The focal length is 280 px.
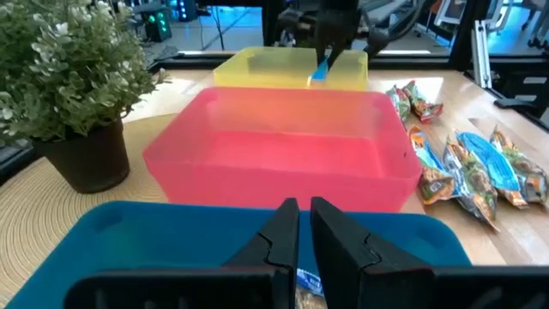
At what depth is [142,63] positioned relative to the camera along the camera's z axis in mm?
281

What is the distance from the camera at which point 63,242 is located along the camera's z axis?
178mm

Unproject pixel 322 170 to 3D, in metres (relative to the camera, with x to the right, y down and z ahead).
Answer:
(0.057, 0.016, 0.344)

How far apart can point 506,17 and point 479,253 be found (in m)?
4.122

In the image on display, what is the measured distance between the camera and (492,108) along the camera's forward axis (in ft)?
1.567

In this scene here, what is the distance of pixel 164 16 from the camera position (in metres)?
3.800

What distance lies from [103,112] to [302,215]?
0.652 feet

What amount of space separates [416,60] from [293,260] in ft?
2.380

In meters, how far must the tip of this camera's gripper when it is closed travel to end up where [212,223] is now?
0.119

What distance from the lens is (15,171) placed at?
35.6cm

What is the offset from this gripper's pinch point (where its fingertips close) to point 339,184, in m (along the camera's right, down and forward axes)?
(0.043, 0.004, 0.127)

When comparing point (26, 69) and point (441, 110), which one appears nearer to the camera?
point (26, 69)

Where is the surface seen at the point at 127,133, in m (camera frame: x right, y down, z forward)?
(-0.237, -0.038, 0.438)

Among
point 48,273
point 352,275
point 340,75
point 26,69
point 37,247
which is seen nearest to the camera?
point 352,275

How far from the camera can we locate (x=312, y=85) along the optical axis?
488 millimetres

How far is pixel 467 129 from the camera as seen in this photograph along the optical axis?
0.421 m

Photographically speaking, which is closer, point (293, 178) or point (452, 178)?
point (293, 178)

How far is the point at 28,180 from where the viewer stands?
343 mm

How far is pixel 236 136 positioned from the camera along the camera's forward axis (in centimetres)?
41.9

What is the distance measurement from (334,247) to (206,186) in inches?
8.35

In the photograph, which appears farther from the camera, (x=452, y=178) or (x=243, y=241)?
(x=452, y=178)

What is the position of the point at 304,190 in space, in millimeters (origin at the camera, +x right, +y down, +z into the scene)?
(24, 29, 247)

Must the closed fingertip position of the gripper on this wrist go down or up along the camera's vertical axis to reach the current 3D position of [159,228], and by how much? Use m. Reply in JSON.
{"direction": "down", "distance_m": 0.036}

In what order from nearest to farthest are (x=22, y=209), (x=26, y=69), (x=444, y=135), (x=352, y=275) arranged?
(x=352, y=275) < (x=26, y=69) < (x=22, y=209) < (x=444, y=135)

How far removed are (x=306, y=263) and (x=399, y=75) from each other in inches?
21.95

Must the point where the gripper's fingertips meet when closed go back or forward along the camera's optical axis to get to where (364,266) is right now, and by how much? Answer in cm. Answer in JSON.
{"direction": "back", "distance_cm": 5.1}

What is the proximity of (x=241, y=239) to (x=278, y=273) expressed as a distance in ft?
0.603
